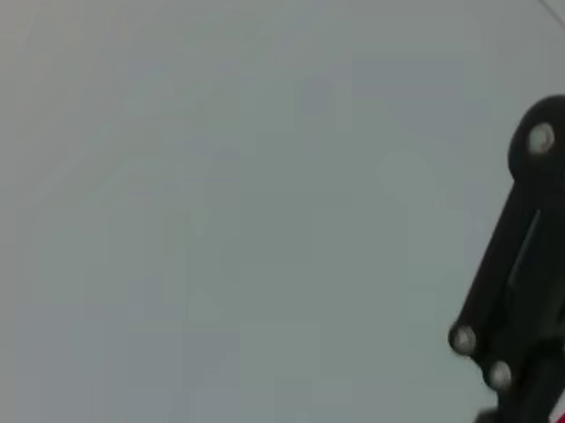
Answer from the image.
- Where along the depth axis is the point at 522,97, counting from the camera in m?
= 0.580
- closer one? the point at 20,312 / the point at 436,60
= point at 20,312
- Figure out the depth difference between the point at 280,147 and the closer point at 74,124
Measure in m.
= 0.061
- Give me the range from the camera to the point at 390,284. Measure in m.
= 0.478
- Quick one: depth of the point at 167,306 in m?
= 0.403
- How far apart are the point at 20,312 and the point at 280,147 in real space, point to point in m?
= 0.147
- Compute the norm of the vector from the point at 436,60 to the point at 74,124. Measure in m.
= 0.215
